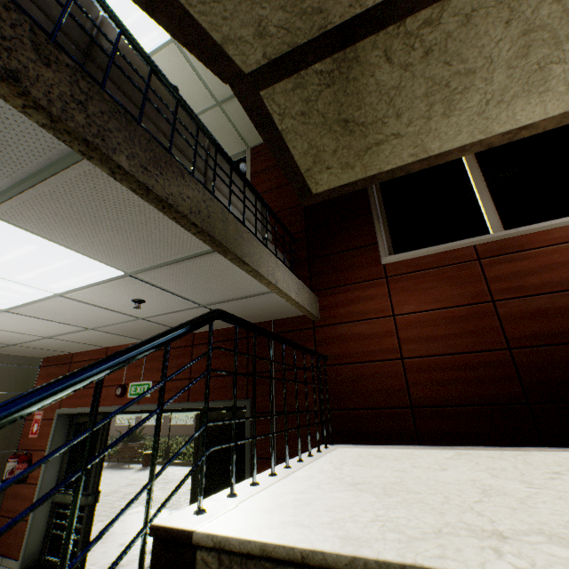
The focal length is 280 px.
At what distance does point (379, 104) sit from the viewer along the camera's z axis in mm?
2996

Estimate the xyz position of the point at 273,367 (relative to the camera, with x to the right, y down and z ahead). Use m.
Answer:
(-0.15, 1.10, 3.77)

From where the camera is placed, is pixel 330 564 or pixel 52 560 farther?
pixel 52 560

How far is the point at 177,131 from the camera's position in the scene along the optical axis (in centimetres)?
215

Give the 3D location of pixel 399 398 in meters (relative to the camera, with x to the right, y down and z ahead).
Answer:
(1.24, 1.23, 3.07)

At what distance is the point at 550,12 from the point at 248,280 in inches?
132

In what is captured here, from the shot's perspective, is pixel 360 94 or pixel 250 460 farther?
pixel 250 460

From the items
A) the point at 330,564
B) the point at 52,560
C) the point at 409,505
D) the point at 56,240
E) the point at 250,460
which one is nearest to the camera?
the point at 330,564

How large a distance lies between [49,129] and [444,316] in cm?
351

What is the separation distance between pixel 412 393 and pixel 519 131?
3312mm

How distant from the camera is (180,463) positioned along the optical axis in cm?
1516

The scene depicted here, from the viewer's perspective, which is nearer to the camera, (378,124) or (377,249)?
(378,124)

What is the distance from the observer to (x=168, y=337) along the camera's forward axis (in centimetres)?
127

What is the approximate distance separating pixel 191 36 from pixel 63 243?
174 centimetres

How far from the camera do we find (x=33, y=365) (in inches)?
229

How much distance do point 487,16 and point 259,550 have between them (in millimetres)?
3826

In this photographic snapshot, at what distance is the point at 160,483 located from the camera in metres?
11.7

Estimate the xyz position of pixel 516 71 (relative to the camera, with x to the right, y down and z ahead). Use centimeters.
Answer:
(224, -205, 274)

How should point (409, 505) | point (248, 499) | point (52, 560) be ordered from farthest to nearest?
point (52, 560) → point (248, 499) → point (409, 505)

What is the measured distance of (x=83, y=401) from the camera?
16.6 ft

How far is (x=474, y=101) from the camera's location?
9.87 ft

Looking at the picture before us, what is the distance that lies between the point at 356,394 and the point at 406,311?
112 cm

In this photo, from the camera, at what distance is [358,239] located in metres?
3.91
